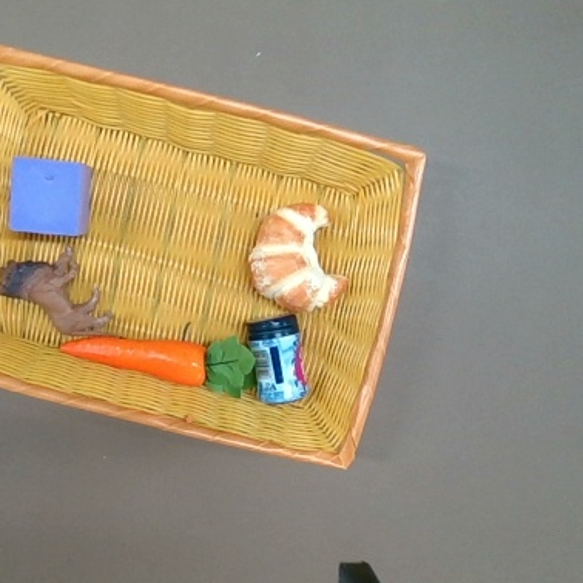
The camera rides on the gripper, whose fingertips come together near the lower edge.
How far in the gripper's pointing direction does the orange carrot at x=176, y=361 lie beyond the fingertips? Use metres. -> 0.396 metres.
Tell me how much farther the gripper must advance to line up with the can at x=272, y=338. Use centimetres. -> 38.2 centimetres.
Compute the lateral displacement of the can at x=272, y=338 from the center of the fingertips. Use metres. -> 0.075 metres to the right.
